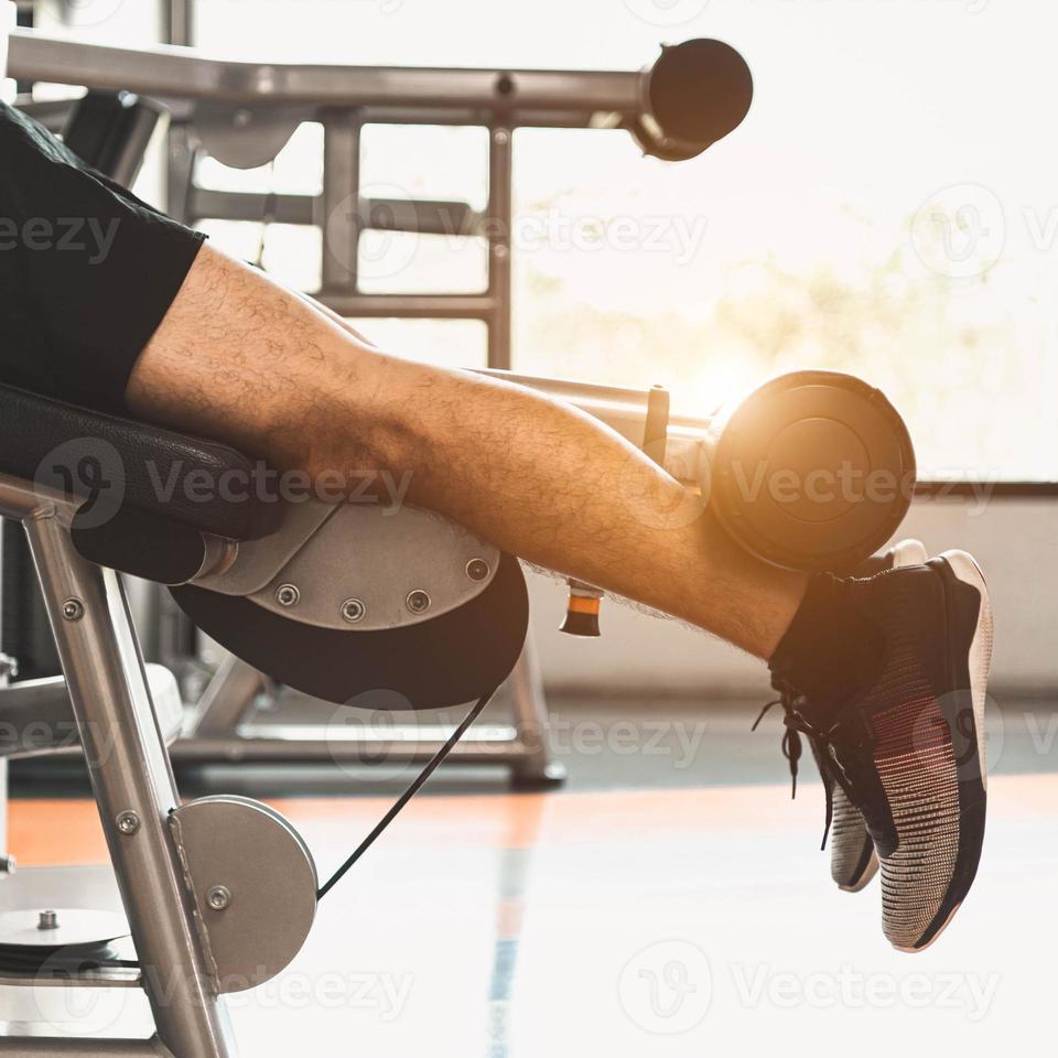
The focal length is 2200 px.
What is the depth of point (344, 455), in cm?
161.7
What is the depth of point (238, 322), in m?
1.60
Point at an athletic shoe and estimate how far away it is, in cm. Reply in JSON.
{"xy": [915, 740], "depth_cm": 163.5}
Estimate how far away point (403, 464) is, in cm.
161.9
